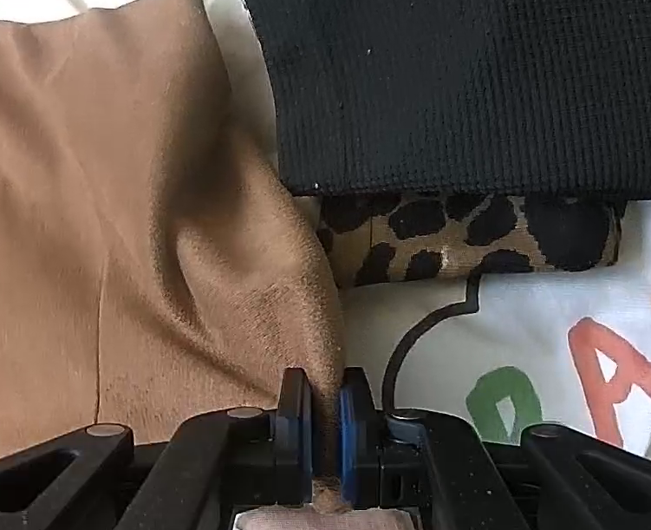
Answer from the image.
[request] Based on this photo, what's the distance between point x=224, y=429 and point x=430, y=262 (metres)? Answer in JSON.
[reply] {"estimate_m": 0.120}
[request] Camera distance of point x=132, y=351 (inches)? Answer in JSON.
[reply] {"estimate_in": 7.1}
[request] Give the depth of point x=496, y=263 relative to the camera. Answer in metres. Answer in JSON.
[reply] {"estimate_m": 0.195}
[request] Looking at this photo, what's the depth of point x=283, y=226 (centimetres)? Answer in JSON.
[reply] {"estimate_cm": 16.8}
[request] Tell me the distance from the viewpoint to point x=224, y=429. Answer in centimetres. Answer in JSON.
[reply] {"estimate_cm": 9.3}
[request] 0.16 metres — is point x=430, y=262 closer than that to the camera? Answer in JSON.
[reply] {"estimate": false}
